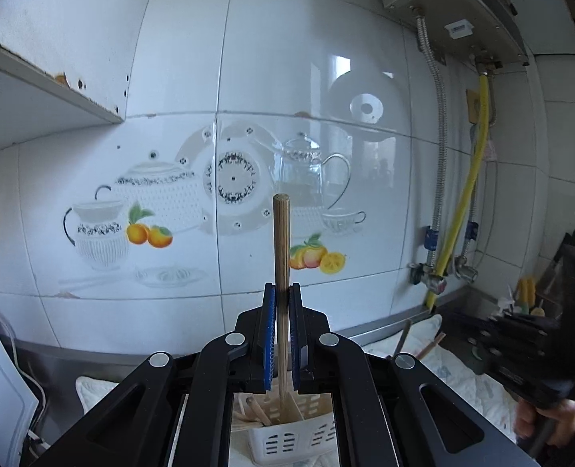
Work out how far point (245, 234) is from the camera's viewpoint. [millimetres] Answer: Point (245, 234) sits about 333 millimetres away.
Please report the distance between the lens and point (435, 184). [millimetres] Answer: The camera is 429 millimetres from point (435, 184).
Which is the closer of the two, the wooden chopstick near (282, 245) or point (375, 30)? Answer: The wooden chopstick near (282, 245) is closer.
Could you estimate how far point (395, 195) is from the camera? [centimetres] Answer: 40.1 centimetres or so.
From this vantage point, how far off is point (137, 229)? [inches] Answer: I'd say 11.1 inches.
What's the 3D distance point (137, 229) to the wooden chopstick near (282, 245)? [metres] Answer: 0.260 metres
